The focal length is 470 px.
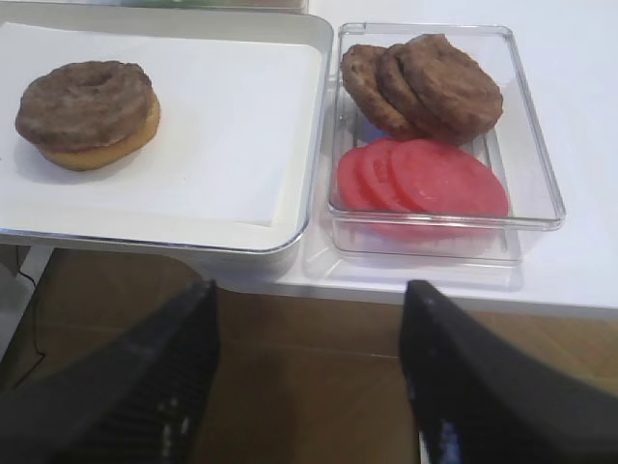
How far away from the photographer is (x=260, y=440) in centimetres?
112.9

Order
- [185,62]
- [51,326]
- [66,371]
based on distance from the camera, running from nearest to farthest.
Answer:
[66,371] → [185,62] → [51,326]

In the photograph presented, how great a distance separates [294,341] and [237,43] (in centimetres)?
96.8

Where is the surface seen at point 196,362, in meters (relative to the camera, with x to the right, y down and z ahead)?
(-0.025, 0.032, 0.103)

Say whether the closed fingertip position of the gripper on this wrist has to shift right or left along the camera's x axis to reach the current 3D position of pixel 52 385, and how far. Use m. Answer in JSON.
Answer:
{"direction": "left", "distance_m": 0.037}

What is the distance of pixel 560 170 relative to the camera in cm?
35.0

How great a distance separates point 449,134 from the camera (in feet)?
1.080

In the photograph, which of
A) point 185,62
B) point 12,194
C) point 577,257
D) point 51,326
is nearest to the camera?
point 577,257

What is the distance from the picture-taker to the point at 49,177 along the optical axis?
347 millimetres

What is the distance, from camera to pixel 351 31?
1.233 feet

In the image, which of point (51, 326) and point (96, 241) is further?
point (51, 326)

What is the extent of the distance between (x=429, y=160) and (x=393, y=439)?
98.7 cm

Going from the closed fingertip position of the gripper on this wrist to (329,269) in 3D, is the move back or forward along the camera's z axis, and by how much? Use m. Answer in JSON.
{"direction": "forward", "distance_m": 0.180}

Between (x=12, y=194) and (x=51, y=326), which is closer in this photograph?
(x=12, y=194)

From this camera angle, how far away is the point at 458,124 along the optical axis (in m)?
0.320

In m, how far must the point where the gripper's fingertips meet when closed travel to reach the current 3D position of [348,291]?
0.178

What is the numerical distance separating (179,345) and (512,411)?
6.0 cm

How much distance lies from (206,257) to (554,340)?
125.8 cm

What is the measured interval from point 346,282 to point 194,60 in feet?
0.847

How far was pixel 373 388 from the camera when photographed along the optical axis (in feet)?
3.913

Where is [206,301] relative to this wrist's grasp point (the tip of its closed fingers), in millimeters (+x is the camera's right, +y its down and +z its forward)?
(-24, -6, -14)

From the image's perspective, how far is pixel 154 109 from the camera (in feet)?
1.189

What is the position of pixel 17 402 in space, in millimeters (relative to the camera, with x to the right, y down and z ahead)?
(-39, 24, 63)

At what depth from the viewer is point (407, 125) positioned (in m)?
0.329

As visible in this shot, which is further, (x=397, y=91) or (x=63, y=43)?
(x=63, y=43)

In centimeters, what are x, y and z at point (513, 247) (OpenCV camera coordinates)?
(13.2, 2.0, 31.0)

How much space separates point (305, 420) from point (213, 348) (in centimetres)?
113.6
